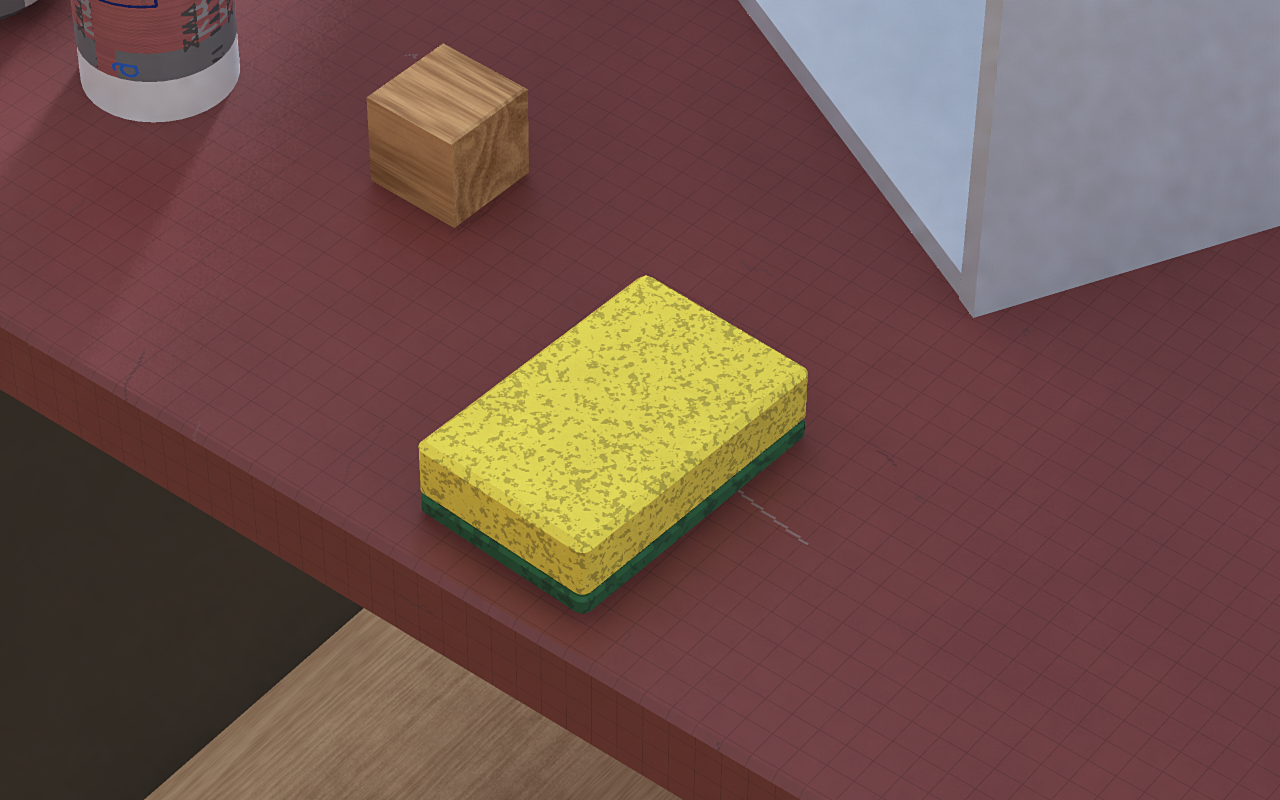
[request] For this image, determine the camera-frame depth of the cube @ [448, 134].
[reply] 1024 mm
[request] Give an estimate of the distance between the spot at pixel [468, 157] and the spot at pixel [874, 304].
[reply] 120 mm
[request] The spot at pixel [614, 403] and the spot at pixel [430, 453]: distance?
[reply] 50 mm
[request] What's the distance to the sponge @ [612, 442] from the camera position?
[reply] 946 mm
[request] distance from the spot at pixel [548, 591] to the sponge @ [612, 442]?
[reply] 41 mm
